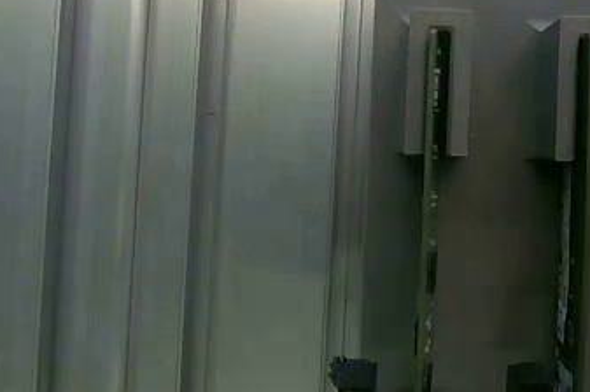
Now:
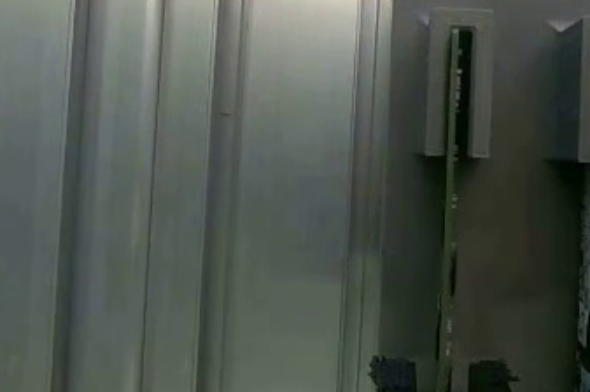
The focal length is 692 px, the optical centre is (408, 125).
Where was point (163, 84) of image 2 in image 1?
[148, 84]
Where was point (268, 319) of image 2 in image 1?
[251, 316]
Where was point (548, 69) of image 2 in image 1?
[529, 68]
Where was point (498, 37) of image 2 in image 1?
[477, 37]
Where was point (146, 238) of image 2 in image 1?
[130, 236]
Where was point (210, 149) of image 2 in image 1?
[195, 148]
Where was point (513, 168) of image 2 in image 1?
[494, 167]
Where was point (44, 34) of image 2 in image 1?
[30, 33]
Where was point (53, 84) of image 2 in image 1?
[39, 83]
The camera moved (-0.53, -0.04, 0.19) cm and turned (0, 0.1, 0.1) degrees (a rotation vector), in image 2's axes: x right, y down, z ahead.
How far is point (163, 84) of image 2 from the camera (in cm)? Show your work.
Same point in image 1: (148, 84)
Lens distortion: small
With the camera's turn undone = (148, 84) rotated by (0, -0.1, -0.1) degrees = (147, 84)
Disparity in x = 147 - 163 = -16 px
Pixels from centre = 147 - 408 = -261 px
Depth = (focal length * move right - pixels from centre * move ahead) / disparity = (692 * (-0.53) - (-261) * 0.19) / (-16) = (-366.76 - (-49.59)) / (-16) = -317.17 / (-16) = 19.8 cm
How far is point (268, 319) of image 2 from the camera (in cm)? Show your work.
Same point in image 1: (251, 316)
Lens distortion: small
With the camera's turn undone = (251, 316) rotated by (0, -0.1, -0.1) degrees = (250, 316)
Disparity in x = 250 - 268 = -18 px
Pixels from centre = 250 - 408 = -158 px
Depth = (focal length * move right - pixels from centre * move ahead) / disparity = (692 * (-0.53) - (-158) * 0.19) / (-18) = (-366.76 - (-30.02)) / (-18) = -336.74 / (-18) = 18.7 cm
